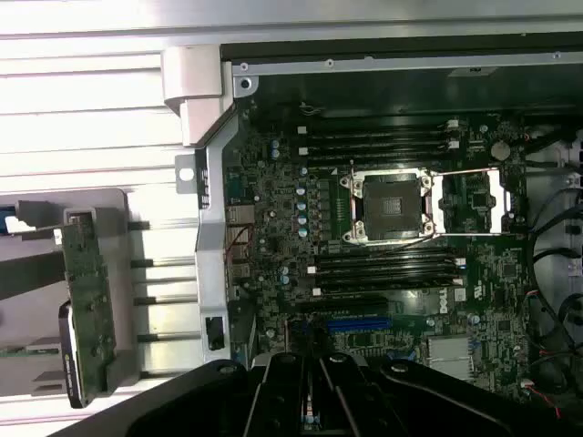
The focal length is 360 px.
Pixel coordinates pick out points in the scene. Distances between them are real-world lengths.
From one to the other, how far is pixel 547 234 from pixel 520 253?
0.039 meters

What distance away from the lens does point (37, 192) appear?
1.202ft

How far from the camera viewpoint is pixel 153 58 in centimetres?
36.9

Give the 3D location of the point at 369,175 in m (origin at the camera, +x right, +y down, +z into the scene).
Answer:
(0.078, -0.047, 0.358)

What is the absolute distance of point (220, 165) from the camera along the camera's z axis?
22.3cm

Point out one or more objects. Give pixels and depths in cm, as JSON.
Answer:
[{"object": "motherboard", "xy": [383, 274], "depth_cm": 36.2}, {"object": "empty CPU socket", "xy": [393, 207], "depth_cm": 35.9}, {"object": "gpu", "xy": [86, 299], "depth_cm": 31.1}]

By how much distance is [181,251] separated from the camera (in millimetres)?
377

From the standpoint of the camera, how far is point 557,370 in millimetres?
364

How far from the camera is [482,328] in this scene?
369 millimetres

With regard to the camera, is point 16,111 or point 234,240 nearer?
point 234,240

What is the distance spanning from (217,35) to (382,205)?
24.4cm

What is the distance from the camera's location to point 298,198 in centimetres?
35.8

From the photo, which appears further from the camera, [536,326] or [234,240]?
[536,326]

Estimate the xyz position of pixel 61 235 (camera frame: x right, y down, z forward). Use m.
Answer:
(-0.185, 0.010, 0.287)

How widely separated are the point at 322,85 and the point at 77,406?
327mm

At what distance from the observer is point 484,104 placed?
0.333m

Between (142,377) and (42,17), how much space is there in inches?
15.31

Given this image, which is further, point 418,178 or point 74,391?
point 418,178
